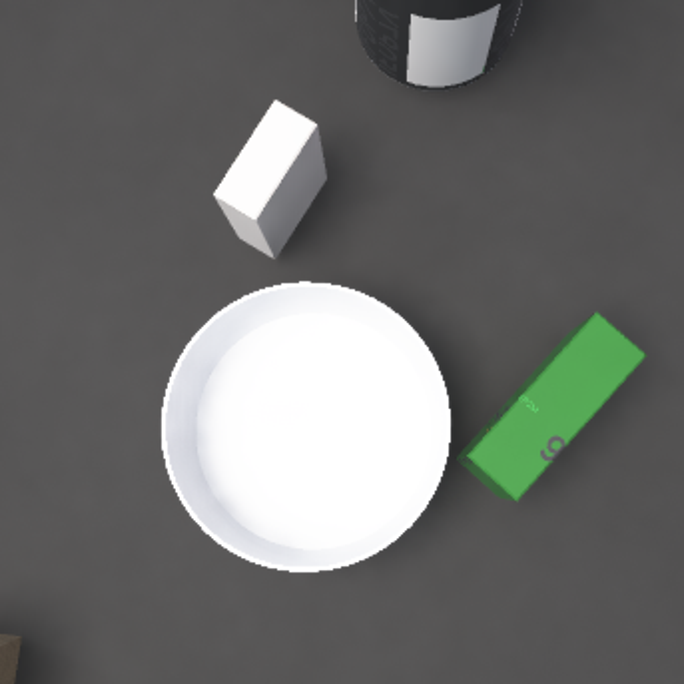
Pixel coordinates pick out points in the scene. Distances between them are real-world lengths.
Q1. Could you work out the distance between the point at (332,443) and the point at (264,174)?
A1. Approximately 106 millimetres.

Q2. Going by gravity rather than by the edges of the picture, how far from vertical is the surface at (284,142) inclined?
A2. Approximately 90°.

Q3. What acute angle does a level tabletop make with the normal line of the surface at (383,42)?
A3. Approximately 0°.

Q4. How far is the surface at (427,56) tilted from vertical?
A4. Approximately 0°.

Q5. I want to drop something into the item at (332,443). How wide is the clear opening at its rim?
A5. Approximately 99 millimetres.

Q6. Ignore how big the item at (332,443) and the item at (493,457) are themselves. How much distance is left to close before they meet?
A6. Approximately 6 millimetres.

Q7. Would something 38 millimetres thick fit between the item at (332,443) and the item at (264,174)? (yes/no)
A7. No.

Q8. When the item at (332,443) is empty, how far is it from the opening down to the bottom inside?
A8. Approximately 35 millimetres.

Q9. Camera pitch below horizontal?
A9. Approximately 81°.

